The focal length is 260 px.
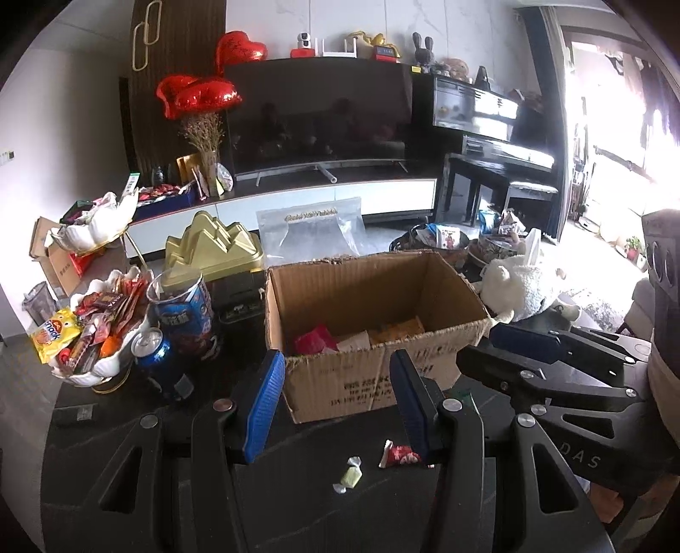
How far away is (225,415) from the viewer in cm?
7.2

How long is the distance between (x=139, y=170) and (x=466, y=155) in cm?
208.7

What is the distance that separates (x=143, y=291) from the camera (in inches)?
13.14

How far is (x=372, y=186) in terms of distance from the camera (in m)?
1.385

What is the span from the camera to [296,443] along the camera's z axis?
0.288 meters

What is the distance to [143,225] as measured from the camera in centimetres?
111.0

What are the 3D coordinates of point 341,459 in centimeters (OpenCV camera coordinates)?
(0.5, 20.8, 27.1)

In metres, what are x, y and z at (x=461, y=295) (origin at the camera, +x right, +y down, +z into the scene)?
(0.157, 0.008, 0.304)

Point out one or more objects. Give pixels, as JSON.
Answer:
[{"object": "dark table", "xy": [124, 428]}]

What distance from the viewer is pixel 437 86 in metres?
1.209

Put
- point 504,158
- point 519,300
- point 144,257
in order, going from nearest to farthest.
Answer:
point 519,300 < point 144,257 < point 504,158

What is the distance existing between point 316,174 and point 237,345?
4.354ft

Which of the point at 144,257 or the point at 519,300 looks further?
the point at 144,257

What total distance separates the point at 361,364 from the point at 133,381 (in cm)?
41.0

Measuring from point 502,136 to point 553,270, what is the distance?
5.942 ft

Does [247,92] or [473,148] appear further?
[473,148]

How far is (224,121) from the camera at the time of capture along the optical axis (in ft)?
3.839

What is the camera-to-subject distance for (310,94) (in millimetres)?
1226
